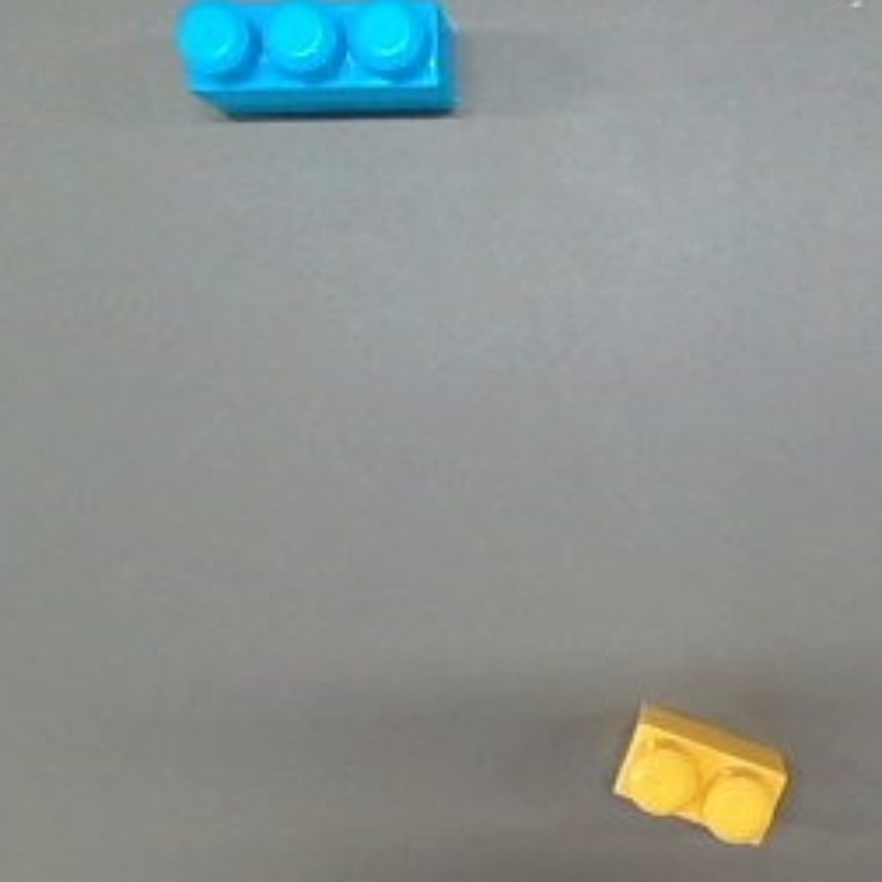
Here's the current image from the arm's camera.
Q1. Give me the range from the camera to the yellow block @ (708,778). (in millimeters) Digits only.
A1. 525

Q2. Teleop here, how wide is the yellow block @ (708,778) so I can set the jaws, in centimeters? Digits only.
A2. 3.9

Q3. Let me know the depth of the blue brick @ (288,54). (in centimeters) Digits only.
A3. 48.3

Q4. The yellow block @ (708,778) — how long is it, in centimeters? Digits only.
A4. 5.9

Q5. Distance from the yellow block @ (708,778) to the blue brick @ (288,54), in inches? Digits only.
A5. 12.1

